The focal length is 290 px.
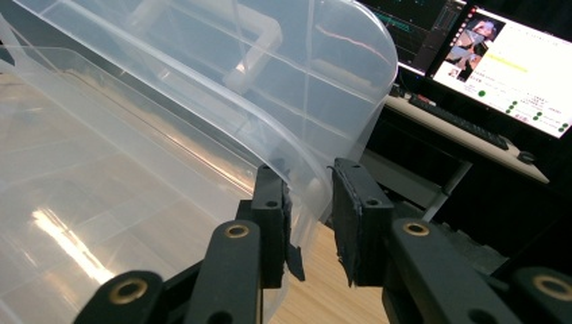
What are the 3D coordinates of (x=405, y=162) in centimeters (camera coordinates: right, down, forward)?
(77.9, 0.5, 190.4)

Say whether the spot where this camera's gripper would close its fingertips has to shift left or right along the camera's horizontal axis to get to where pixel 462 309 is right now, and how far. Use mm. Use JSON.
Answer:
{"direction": "right", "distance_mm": 21}

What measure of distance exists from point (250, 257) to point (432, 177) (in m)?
2.041

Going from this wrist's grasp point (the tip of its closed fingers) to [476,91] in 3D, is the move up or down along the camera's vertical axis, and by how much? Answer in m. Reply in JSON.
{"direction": "up", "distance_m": 0.331}

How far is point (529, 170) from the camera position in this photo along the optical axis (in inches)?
39.28

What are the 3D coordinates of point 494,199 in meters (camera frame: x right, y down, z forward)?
(1.333, 0.237, 1.858)

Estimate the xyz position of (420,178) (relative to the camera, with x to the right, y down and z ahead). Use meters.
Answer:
(0.726, 0.091, 1.577)

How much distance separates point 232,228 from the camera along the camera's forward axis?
0.074 m

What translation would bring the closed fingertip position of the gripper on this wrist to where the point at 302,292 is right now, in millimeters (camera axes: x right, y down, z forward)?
(12, 151, 241)

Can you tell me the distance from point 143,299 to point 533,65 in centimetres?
163.7

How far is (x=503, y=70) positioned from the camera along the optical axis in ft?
4.156

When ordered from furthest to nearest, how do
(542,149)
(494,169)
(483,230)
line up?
(483,230)
(542,149)
(494,169)

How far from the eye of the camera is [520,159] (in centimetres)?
109.7

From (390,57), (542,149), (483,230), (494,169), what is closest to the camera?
(390,57)

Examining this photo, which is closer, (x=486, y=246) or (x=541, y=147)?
(x=541, y=147)

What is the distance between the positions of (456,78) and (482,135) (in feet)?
1.033

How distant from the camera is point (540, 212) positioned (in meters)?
1.779

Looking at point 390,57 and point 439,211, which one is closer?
point 390,57

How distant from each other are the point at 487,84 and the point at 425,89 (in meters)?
0.264

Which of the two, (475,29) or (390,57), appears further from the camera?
(475,29)

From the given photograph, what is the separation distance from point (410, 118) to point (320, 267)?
2.557ft

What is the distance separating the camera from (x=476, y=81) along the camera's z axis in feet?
4.338

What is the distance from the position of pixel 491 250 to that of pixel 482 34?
146.5cm

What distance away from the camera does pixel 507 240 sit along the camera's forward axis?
1.911 metres

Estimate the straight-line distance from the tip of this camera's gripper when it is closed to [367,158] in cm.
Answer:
161.9

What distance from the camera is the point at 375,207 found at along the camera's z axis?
0.250ft

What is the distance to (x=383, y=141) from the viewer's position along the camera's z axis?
6.232 ft
